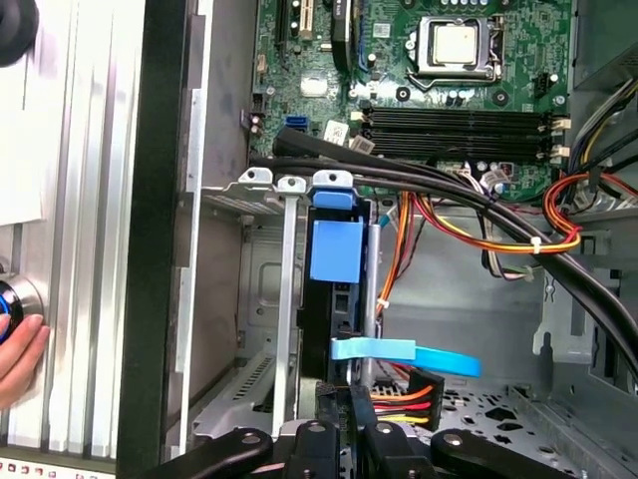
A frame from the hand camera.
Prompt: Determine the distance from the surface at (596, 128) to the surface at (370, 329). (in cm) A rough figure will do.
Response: 25 cm.

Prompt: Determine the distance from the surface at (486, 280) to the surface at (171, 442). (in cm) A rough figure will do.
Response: 26 cm.

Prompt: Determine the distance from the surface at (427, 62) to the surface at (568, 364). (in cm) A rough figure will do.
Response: 25 cm.

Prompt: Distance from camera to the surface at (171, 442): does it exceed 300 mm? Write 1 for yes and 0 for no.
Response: 0

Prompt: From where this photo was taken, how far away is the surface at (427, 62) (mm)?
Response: 304 mm.

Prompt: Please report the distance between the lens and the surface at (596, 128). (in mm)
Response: 288 mm.

